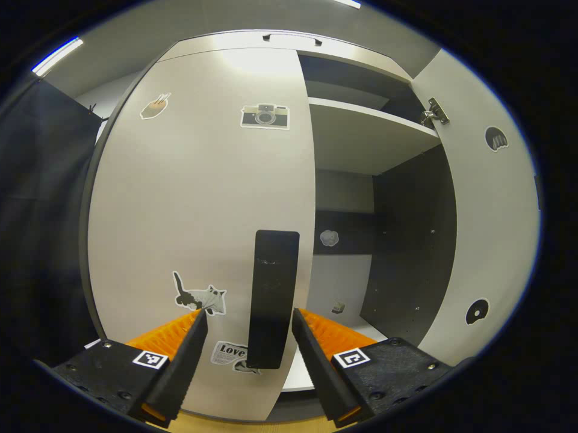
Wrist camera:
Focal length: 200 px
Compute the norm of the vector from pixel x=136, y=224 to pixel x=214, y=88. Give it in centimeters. 20.7 cm
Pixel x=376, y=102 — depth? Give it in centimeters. 39.1 cm
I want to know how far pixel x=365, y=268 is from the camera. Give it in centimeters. 51.1 cm
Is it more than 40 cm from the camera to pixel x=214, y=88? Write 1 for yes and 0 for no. 0
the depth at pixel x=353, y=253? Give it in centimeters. 51.7 cm
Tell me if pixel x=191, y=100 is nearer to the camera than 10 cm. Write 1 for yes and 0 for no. 0
